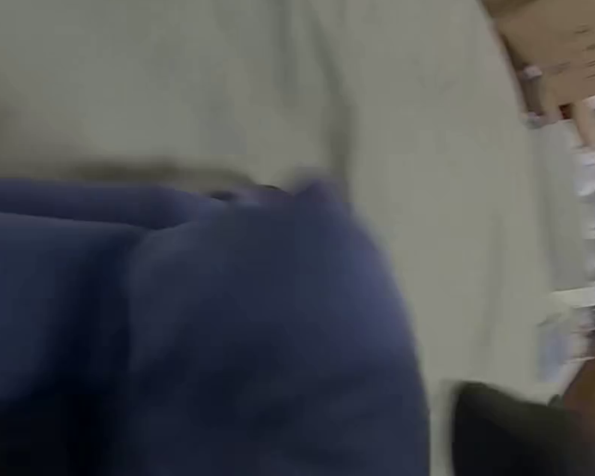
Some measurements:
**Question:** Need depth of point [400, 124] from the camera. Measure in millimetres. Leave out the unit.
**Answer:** 275

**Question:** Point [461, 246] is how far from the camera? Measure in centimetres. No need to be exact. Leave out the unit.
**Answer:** 32

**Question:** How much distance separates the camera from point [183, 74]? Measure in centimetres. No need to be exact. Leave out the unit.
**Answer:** 15

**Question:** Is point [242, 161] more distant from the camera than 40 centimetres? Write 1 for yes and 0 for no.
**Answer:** 0

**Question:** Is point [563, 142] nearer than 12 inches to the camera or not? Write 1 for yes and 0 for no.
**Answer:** 0

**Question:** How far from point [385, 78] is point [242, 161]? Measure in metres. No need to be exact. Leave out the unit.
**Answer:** 0.15

